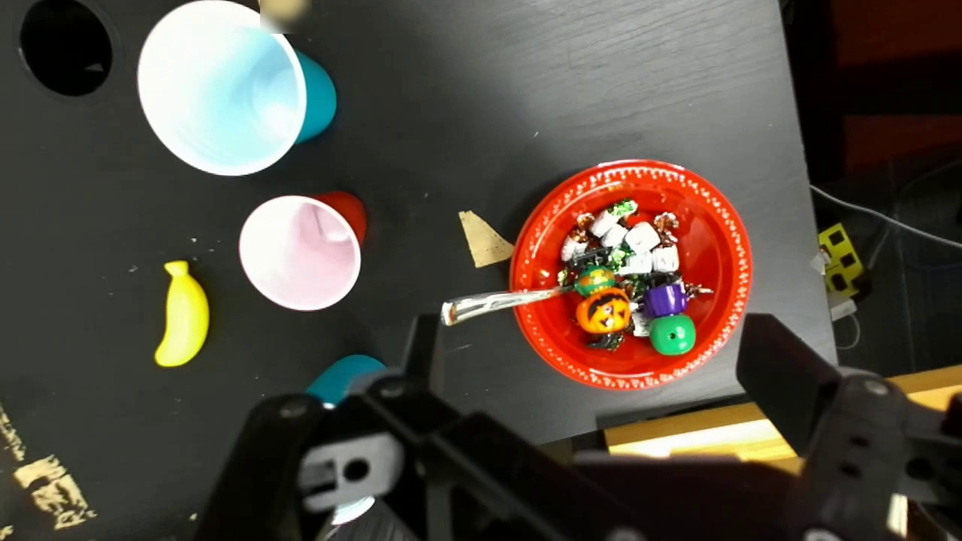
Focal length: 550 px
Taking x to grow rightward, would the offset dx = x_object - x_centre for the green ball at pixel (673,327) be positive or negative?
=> Positive
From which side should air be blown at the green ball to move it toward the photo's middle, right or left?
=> Right
